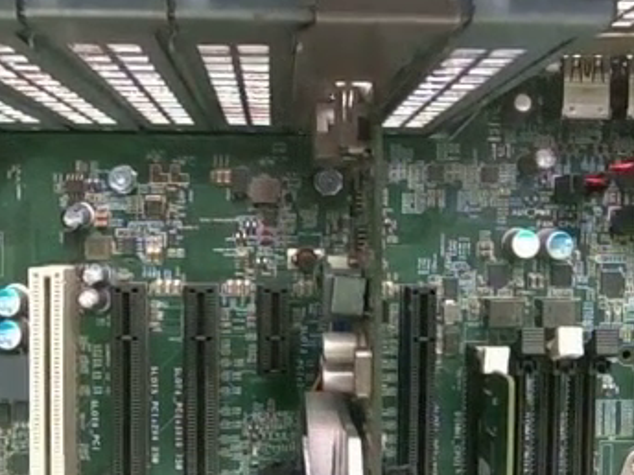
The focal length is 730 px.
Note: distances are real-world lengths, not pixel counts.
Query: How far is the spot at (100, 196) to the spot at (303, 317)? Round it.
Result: approx. 3 inches
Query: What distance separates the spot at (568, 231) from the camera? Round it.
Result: approx. 8 inches
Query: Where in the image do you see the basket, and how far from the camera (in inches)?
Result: not visible
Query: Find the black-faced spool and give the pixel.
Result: no black-faced spool in view
